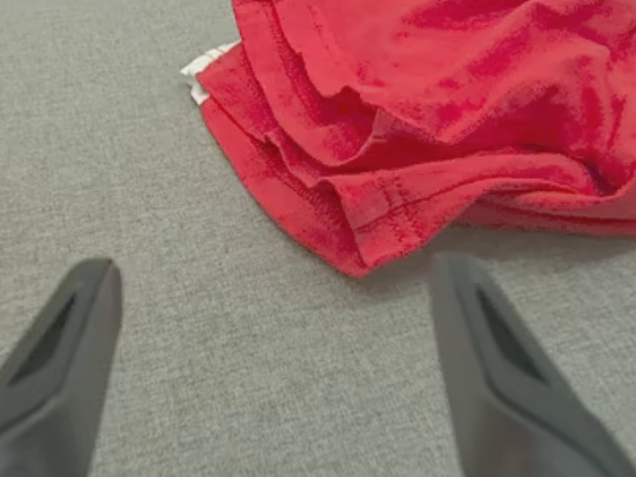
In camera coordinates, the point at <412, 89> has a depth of 239 millimeters.
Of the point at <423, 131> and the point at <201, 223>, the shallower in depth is the point at <423, 131>.
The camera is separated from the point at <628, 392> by 215 millimeters.
